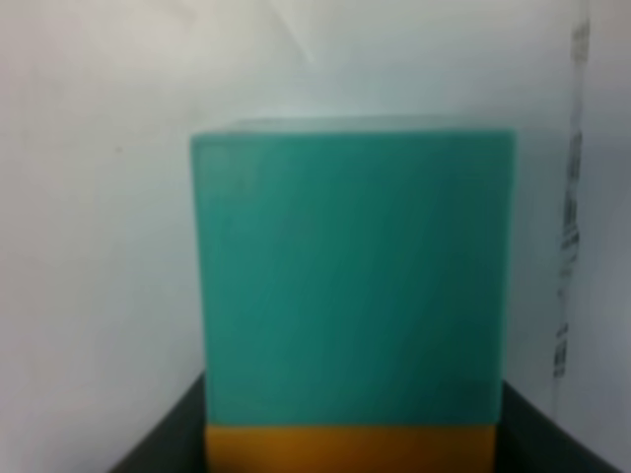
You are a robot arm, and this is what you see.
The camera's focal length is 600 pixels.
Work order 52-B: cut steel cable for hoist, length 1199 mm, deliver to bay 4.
Operator: How far does the camera sit from the orange cube at pixel (350,448) (millimetres)? Format: JSON
Robot: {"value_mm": 94}
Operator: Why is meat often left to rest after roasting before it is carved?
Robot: Resting helps the meat keep more of its juices when it is cut.
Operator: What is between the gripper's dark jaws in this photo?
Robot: A teal and orange block shape
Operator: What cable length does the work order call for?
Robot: 1199 mm
Operator: How far is point (472,298) from where the picture was taken (millimetres)? Format: JSON
Robot: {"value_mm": 90}
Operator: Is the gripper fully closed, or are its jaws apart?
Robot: Its jaws are apart, with something between them.
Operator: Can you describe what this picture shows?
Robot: A blurry close-up shows a teal block with an orange part at the bottom, dark gripper jaws on either side, and a pale surface with a broken dark line behind it.
